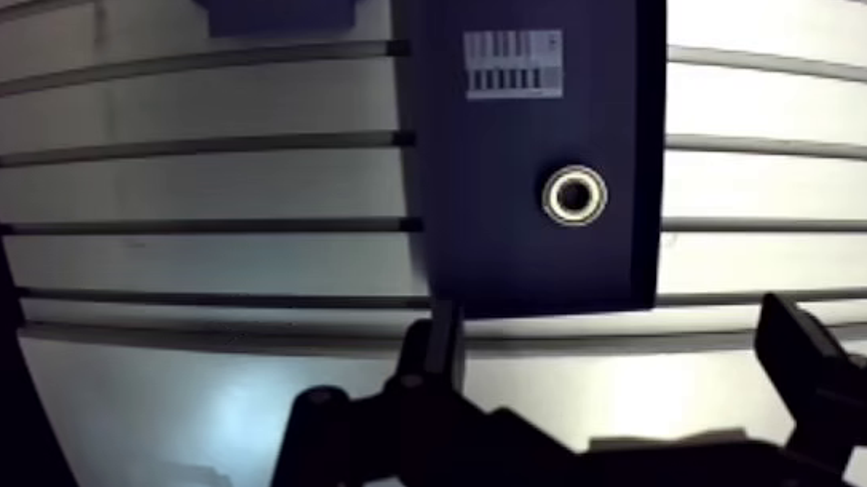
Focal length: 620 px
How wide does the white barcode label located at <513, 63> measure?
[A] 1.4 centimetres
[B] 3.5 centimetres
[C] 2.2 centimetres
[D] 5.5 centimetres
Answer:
B
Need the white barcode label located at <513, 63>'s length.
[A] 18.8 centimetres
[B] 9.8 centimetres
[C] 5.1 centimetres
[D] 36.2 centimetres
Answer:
C
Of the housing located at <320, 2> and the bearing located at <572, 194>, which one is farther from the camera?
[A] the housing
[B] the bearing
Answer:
B
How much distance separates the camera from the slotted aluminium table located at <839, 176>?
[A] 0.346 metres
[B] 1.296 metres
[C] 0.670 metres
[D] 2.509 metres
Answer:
A
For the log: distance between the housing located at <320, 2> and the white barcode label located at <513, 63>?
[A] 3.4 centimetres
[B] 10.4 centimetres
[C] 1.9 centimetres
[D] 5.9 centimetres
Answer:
B
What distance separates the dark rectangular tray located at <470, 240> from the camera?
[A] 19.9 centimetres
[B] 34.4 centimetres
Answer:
B
